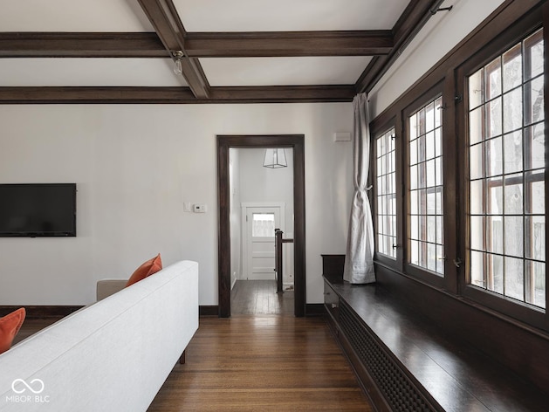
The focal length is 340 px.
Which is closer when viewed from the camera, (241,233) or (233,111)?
(233,111)

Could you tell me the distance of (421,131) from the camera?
256 centimetres

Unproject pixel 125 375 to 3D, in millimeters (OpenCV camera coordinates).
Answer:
(-642, 730, 1465)

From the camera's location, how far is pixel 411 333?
2046 millimetres

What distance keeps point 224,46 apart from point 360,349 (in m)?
2.49

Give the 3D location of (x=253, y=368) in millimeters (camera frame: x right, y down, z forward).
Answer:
(-162, 1253, 2625)

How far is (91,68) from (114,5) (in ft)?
4.08

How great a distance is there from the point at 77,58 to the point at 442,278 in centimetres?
351

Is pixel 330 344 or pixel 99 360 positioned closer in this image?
pixel 99 360

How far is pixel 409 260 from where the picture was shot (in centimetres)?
275

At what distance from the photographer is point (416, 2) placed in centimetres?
223

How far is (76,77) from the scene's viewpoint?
3.55 m

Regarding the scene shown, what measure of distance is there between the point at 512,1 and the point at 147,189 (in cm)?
360

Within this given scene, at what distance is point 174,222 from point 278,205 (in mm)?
2883

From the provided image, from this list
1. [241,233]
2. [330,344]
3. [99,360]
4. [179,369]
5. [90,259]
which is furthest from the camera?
[241,233]

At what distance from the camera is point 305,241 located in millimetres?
3971

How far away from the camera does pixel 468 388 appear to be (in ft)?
4.56

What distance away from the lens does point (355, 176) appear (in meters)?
3.59

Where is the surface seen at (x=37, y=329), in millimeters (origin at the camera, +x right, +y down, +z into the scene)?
(-2442, 1270, 3503)

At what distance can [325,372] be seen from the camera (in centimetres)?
258

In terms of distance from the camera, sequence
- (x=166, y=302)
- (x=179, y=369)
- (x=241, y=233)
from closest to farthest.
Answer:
(x=166, y=302), (x=179, y=369), (x=241, y=233)

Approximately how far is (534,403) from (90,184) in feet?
13.8

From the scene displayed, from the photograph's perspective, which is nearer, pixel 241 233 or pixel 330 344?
pixel 330 344
